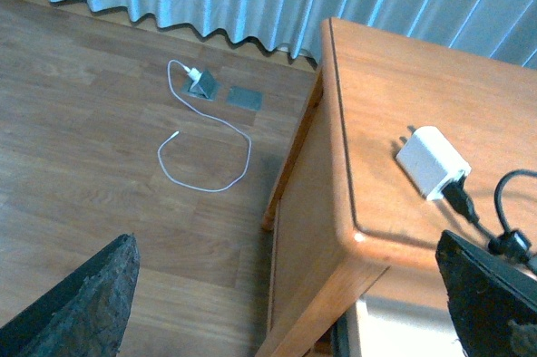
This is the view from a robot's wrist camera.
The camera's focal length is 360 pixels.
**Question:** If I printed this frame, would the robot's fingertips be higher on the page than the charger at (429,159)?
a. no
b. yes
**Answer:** a.

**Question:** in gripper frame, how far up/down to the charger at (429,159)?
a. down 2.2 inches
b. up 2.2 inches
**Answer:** a.

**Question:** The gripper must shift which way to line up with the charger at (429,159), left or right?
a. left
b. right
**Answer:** b.

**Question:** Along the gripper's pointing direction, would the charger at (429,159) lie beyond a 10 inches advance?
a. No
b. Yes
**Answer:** a.

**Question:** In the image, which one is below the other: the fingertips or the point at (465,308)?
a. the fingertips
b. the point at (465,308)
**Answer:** b.

